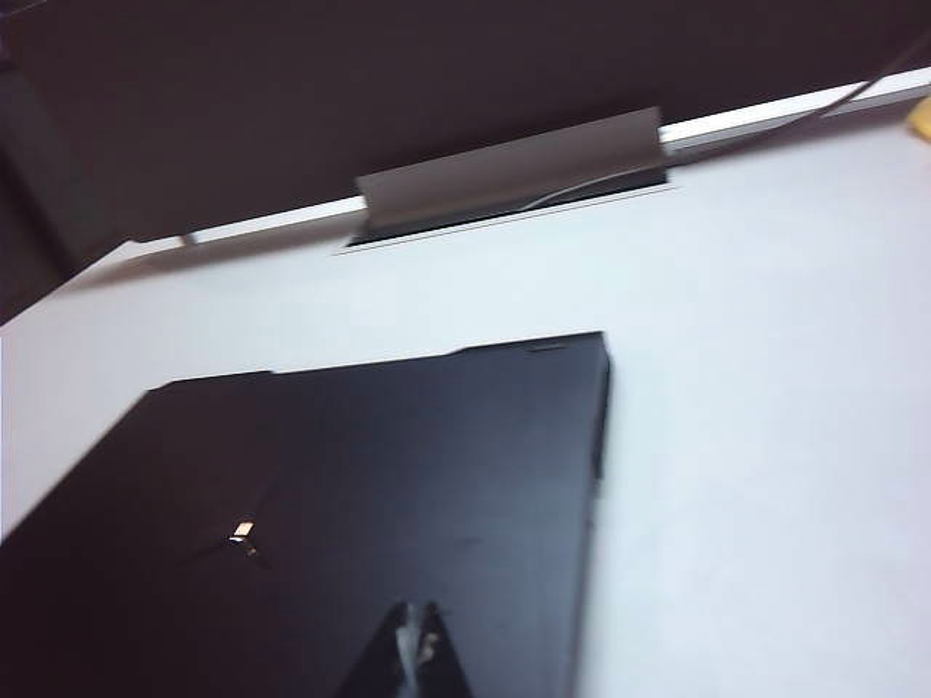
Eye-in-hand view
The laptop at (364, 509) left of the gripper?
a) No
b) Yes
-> b
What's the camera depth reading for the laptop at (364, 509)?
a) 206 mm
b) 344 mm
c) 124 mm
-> b
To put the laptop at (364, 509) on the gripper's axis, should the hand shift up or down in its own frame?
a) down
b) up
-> a
